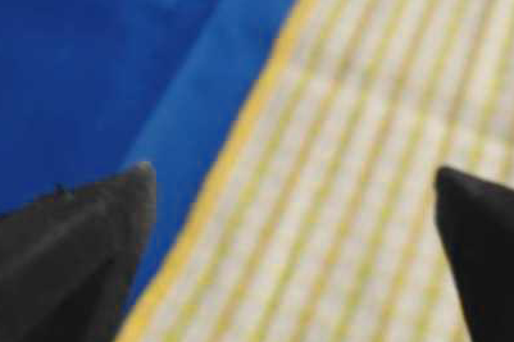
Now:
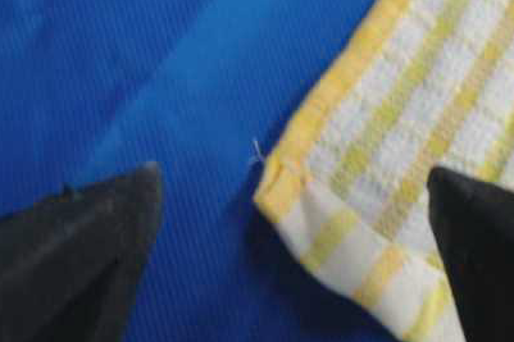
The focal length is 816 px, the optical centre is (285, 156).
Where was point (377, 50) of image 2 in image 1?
[181, 268]
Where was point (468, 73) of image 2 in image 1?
[240, 276]
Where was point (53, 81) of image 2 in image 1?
out of view
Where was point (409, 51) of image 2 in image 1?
[202, 267]
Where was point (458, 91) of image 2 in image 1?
[235, 288]
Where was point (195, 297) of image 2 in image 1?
out of view
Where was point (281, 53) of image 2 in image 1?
hidden
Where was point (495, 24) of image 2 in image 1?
[256, 243]
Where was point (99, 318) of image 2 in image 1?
on the gripper
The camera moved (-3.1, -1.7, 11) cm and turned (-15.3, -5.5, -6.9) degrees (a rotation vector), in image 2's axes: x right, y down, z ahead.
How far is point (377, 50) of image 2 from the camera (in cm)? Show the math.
In image 1: (181, 268)
Lens distortion: small
With the camera's turn undone = (181, 268) rotated by (15.3, 5.5, 6.9) degrees = (261, 41)
Disparity in x = 261 - 377 = -116 px
Pixels from centre = 261 - 285 = -24 px
Depth = (focal length · move right - pixels from centre · move ahead) / disparity = (816 · (-3.1) - (-24) · 11) / (-116) = (-2529.6 - (-264)) / (-116) = -2265.6 / (-116) = 19.5 cm
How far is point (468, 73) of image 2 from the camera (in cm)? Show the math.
In image 1: (240, 276)
Lens distortion: small
With the camera's turn undone = (240, 276) rotated by (15.3, 5.5, 6.9) degrees = (318, 56)
Disparity in x = 318 - 468 = -150 px
Pixels from centre = 318 - 285 = 33 px
Depth = (focal length · move right - pixels from centre · move ahead) / disparity = (816 · (-3.1) - 33 · 11) / (-150) = (-2529.6 - 363) / (-150) = -2892.6 / (-150) = 19.3 cm
